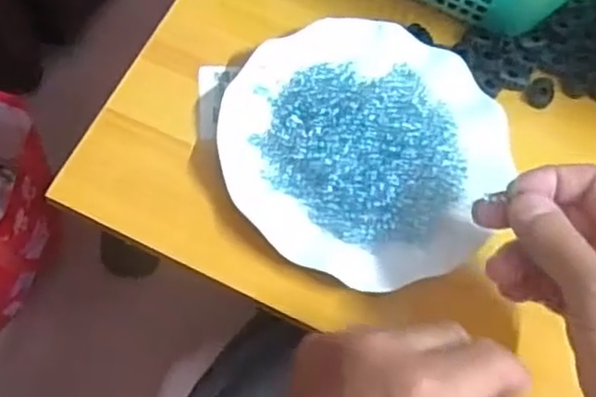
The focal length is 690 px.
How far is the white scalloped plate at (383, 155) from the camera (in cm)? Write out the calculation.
Edges: (217, 155), (512, 155)
Physical span ≈ 19.5 cm
Apparent span = 512 − 217 = 295 px
Distance = focal length × physical span ÷ apparent span = 690 × 19.5 ÷ 295 = 45.6 cm
